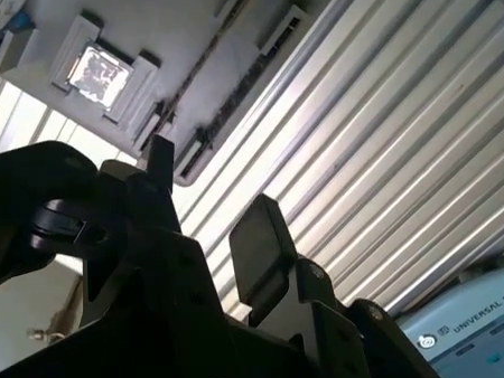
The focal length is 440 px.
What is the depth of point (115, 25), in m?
0.304
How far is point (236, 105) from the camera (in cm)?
32.6
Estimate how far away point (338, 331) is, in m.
0.091
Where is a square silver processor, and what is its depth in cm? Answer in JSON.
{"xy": [99, 75], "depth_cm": 31.0}
